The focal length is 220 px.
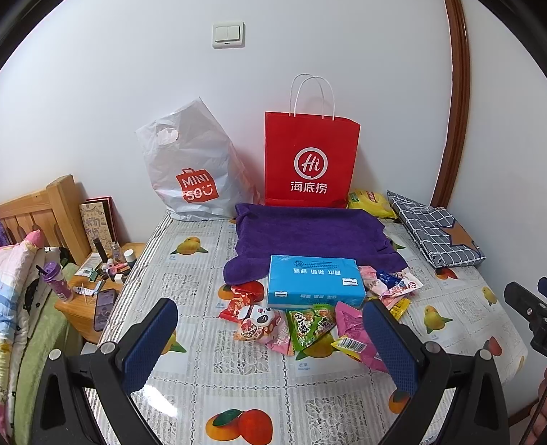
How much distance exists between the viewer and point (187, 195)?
0.52 m

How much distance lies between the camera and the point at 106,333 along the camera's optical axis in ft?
0.86

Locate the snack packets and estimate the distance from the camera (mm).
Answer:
[303,325], 292 mm

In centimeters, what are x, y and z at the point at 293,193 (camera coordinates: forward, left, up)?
(58.0, -5.2, 7.6)

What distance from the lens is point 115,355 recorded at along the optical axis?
0.179 feet

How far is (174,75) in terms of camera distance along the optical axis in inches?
19.43

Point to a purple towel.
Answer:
(307, 232)

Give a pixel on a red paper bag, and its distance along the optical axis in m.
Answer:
[310,163], 0.536 m

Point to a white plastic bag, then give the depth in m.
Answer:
[191, 167], 0.473 m

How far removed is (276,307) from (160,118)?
1.401ft

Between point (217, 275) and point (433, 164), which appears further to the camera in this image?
point (433, 164)

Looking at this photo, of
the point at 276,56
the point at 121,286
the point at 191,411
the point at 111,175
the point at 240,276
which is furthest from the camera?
the point at 111,175

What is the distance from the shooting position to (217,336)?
0.30 m

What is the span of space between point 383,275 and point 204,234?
0.41 meters

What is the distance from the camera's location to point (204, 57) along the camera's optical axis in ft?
1.56

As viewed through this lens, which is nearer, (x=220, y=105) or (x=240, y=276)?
(x=240, y=276)

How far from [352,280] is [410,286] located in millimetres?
102

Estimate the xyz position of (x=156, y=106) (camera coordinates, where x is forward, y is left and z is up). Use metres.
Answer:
(0.535, 0.351, 0.359)

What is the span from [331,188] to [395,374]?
537mm

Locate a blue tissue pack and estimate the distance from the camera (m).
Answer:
(316, 280), 0.331 m

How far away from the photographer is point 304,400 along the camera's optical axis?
215 millimetres

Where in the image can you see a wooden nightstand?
(81, 304)

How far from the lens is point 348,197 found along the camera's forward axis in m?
0.63
